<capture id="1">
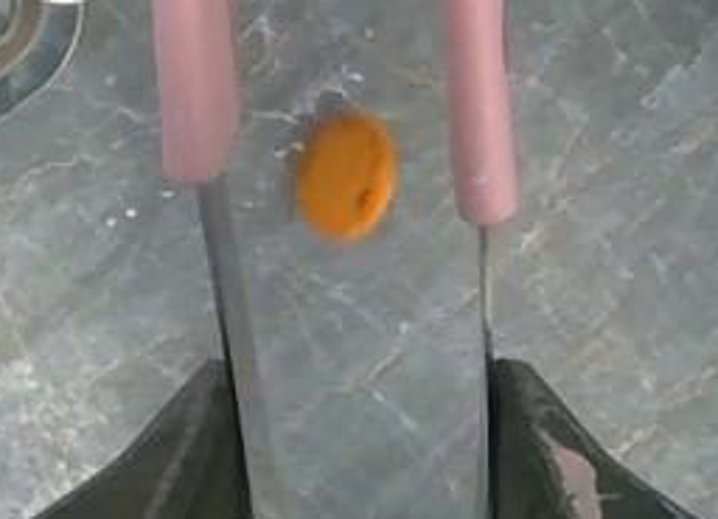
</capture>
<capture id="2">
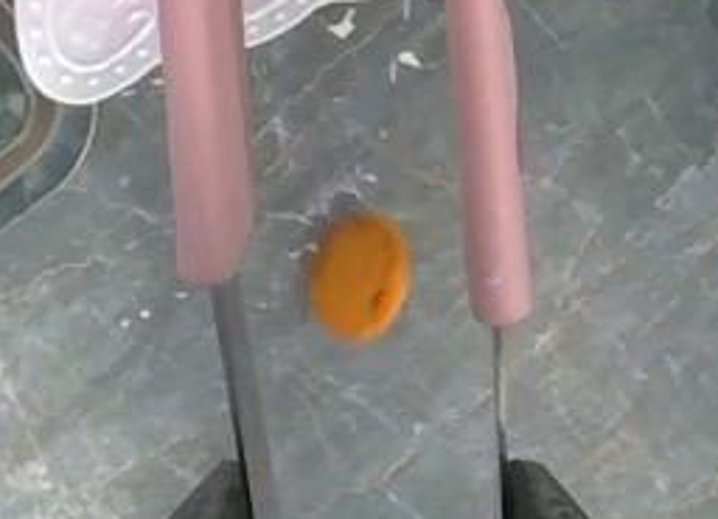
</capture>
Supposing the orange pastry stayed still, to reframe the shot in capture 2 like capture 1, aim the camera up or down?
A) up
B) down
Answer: B
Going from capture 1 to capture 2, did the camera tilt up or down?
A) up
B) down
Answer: A
